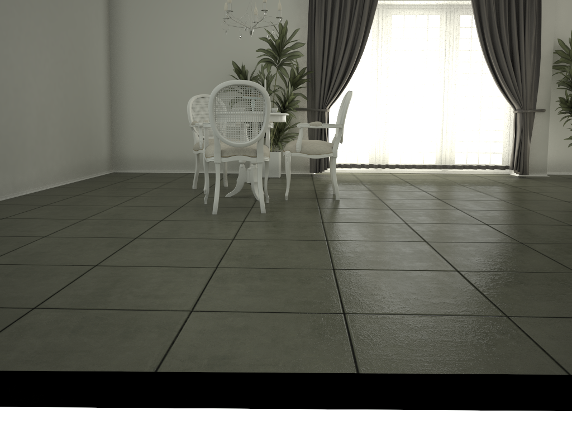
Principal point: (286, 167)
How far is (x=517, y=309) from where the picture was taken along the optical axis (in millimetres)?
1935

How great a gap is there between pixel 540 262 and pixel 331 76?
4.78 meters

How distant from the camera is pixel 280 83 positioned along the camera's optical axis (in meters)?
7.19

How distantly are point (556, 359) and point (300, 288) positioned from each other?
1008 mm

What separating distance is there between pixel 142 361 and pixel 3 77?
4.11m

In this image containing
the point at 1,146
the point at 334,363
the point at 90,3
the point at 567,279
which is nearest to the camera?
the point at 334,363

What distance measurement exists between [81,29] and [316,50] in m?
3.09

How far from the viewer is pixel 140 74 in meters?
7.24

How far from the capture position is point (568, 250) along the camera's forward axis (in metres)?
2.87

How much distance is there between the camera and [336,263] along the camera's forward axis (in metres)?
2.56

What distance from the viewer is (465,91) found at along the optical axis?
23.1 ft

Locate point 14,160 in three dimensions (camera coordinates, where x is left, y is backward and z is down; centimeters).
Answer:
(266, -484, -8)

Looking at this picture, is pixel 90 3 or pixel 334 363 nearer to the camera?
pixel 334 363

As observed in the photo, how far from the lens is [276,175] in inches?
264

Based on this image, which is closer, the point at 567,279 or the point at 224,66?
the point at 567,279

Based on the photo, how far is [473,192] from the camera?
5.38 metres

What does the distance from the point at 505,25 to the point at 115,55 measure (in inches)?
219

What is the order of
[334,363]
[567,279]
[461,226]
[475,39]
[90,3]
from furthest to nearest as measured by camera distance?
[475,39]
[90,3]
[461,226]
[567,279]
[334,363]

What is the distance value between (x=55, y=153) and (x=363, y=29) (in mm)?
4270

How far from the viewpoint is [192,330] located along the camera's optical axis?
1716 mm

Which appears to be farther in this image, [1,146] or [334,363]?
[1,146]

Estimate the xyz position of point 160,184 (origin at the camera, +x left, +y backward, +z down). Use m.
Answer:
(1.50, -5.88, 0.20)

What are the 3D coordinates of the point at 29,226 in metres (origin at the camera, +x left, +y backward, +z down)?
(1.79, -3.44, 0.41)
